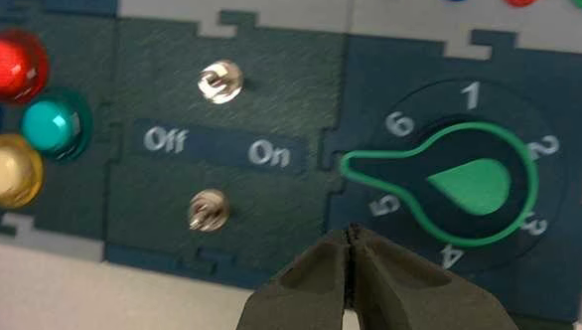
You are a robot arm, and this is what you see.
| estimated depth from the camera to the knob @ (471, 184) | 13.5 cm. |
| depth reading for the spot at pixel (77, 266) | 30.7 cm. |
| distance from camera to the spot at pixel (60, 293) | 31.3 cm. |
